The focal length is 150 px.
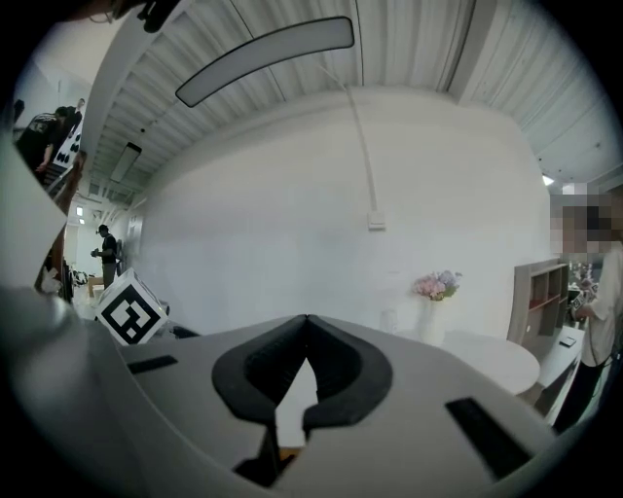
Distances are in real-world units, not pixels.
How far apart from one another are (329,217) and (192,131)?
6.562ft

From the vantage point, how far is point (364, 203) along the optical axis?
2.536 feet

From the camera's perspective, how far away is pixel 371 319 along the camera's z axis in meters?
0.689

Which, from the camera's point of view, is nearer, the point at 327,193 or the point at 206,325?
the point at 327,193

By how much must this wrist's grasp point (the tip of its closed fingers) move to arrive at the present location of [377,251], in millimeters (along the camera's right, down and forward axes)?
(358, -22, 621)

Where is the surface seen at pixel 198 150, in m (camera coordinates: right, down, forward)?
(-1.333, -1.137, 1.319)

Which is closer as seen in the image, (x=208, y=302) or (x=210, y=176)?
(x=208, y=302)

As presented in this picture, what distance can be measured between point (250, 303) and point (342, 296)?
57.4 cm

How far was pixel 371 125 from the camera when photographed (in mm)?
818

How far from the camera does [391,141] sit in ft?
2.527

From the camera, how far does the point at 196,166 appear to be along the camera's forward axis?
1258 mm

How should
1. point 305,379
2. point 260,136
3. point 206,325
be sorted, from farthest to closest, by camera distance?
point 260,136, point 206,325, point 305,379

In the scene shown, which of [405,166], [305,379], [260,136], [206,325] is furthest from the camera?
[260,136]

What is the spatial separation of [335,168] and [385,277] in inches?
27.46

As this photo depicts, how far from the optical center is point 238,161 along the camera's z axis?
42.13 inches

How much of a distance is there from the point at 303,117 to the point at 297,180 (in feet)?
2.070

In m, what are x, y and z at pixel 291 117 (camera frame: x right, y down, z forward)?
(-0.155, -1.082, 1.003)

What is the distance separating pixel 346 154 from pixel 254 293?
1059 mm

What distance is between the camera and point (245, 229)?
3.111 ft

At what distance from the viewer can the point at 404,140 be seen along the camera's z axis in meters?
0.750

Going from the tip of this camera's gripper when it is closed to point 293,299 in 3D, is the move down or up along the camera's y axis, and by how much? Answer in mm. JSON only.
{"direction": "down", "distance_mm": 252}

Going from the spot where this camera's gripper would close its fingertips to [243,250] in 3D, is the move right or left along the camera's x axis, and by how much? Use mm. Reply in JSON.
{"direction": "left", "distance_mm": 432}

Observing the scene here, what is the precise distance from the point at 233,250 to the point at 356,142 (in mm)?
1110

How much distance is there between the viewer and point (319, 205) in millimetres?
837

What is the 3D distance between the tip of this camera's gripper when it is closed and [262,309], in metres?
0.864

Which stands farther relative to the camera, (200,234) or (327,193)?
(200,234)

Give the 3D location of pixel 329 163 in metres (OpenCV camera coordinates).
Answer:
(0.124, -0.517, 0.857)
